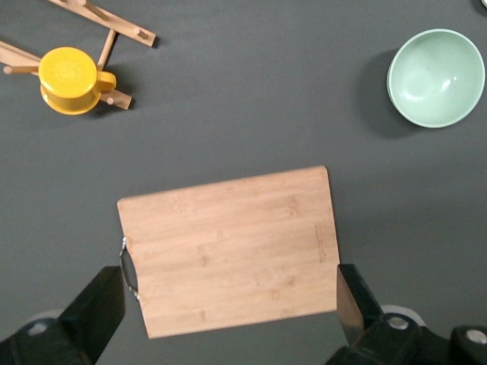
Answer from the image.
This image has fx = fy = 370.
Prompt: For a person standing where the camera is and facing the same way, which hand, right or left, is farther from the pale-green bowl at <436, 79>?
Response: left

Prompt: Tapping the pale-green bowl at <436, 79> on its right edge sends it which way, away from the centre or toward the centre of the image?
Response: toward the centre

